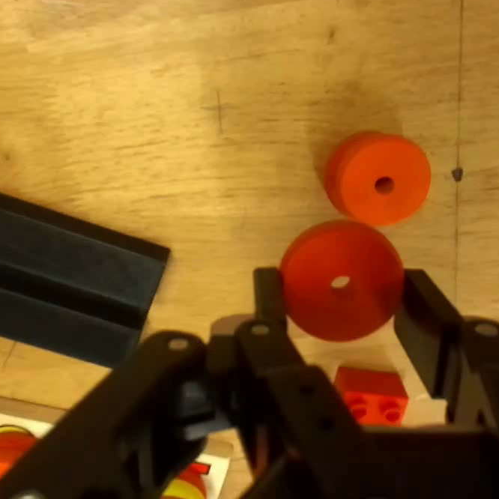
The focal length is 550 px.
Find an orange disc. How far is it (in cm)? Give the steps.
Pixel: (377, 164)
Endpoints: (326, 171), (429, 187)
Apparent span = sqrt((429 - 326)^2 + (187 - 171)^2) = 104 px
True span: about 4.0 cm
Depth = focal length * true span / apparent span = 550 * 4.0 / 104 = 21.2 cm
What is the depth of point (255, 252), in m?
0.249
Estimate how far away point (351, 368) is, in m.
0.275
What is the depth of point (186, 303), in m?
0.260
